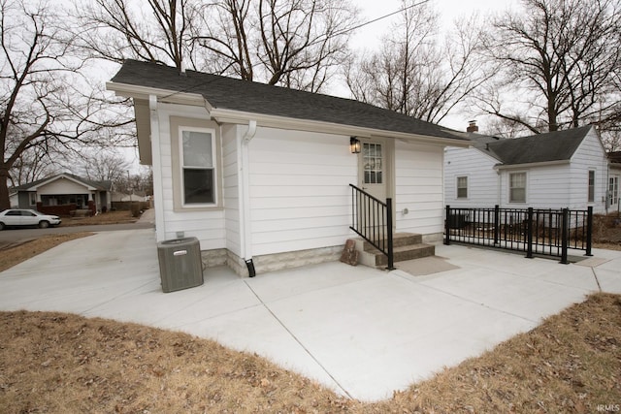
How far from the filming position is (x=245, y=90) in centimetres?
621

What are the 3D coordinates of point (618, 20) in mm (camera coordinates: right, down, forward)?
(13647, -8253, 12172)

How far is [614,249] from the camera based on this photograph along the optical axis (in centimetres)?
618

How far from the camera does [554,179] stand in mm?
10273

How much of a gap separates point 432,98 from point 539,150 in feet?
22.6

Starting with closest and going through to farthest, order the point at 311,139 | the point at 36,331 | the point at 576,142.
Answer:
the point at 36,331, the point at 311,139, the point at 576,142

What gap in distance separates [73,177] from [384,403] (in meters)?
36.0

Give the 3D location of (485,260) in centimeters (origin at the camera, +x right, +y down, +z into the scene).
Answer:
(343, 104, 538)

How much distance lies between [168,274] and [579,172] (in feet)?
45.5

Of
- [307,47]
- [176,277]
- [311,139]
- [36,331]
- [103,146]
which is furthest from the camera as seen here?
[103,146]

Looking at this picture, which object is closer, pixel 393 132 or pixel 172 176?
pixel 172 176

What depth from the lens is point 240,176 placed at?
448cm

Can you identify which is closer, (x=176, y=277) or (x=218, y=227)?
(x=176, y=277)

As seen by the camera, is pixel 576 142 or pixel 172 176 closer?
pixel 172 176

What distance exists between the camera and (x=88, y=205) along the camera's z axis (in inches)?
1096

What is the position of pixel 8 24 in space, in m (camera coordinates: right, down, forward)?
(-16.33, -9.85, 14.84)

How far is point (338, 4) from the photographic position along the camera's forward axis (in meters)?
12.4

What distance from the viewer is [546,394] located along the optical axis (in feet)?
6.26

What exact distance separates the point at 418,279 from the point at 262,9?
44.0 feet

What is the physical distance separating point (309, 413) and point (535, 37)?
67.5 ft

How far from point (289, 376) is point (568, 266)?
5.47m

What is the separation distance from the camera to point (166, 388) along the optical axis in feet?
6.68

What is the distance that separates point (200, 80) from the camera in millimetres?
5945
